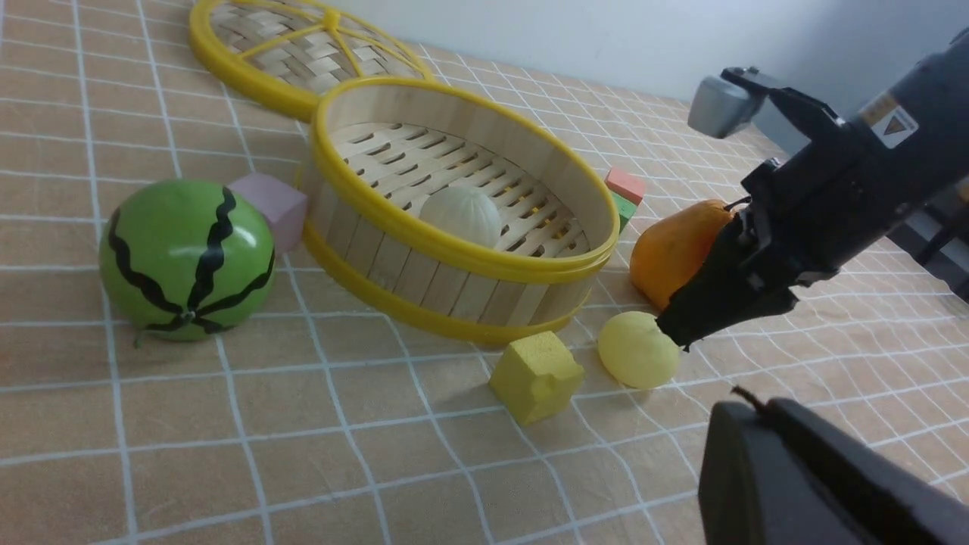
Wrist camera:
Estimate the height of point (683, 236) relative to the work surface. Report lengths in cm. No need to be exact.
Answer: 6 cm.
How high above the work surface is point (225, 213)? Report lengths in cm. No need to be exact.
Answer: 7 cm.
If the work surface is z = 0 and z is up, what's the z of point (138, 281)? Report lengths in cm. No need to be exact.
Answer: 4 cm.
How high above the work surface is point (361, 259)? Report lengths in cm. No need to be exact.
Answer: 2 cm.
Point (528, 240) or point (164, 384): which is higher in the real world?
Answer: Point (528, 240).
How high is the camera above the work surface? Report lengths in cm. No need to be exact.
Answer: 26 cm.
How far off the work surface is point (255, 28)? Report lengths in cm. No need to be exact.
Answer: 3 cm.
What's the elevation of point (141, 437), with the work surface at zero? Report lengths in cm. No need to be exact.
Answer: 0 cm.
